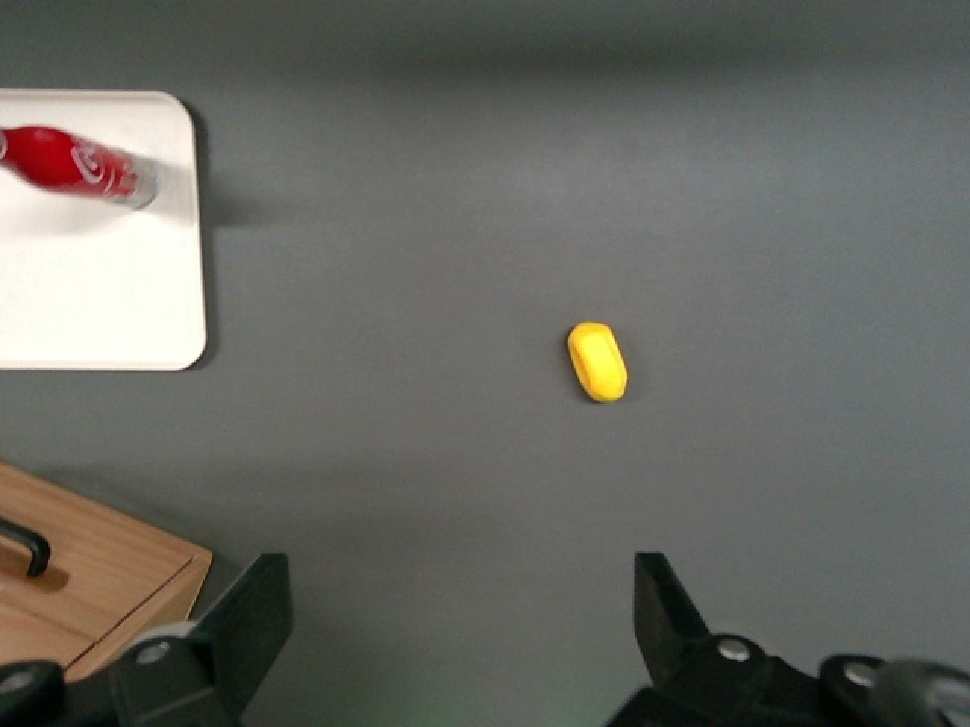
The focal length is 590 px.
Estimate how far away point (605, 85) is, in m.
0.563
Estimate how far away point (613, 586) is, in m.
0.639
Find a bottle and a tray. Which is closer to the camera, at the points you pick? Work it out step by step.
Bottle: at (55, 159), depth: about 44.9 cm
Tray: at (102, 291), depth: about 58.4 cm
Compare the depths: 44.9 < 58.4
Closer: bottle
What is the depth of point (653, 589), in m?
0.118
